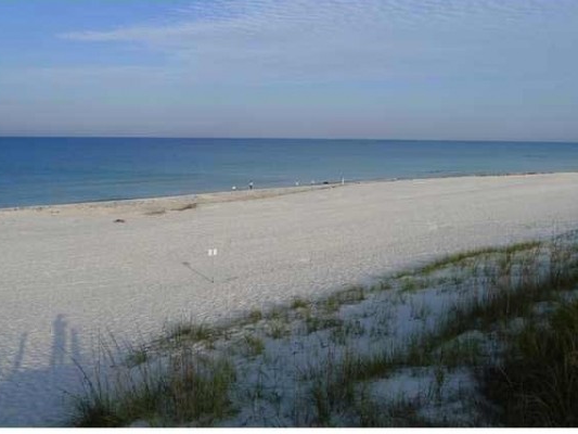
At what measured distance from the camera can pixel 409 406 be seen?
13.8 ft

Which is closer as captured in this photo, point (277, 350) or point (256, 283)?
point (277, 350)

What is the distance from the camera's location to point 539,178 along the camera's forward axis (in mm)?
38892

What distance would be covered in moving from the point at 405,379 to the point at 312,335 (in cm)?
218

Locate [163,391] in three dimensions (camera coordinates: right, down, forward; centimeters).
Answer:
(-108, 149, 475)

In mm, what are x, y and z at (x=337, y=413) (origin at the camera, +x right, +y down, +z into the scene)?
(369, 1489, 4218)

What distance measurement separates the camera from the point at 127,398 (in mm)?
4671

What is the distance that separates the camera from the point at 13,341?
8082mm

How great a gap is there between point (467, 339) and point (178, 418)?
280cm

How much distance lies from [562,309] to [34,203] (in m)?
32.7

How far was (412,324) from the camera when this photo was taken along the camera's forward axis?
6.82 m

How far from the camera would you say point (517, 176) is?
4233cm

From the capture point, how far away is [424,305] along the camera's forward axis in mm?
7527

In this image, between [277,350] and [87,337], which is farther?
[87,337]

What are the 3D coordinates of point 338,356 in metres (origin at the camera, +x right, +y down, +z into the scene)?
(0.52, 1.46, 5.85)

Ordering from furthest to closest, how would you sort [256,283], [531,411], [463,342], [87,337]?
[256,283] > [87,337] > [463,342] > [531,411]

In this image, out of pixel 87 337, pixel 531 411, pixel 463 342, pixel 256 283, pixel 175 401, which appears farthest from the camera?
pixel 256 283

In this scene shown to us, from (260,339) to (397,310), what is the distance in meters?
1.92

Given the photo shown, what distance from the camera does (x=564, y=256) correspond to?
353 inches

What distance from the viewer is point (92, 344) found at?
7689mm

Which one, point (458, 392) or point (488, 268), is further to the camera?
point (488, 268)

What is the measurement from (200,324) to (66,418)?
128 inches

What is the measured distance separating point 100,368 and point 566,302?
5221 mm
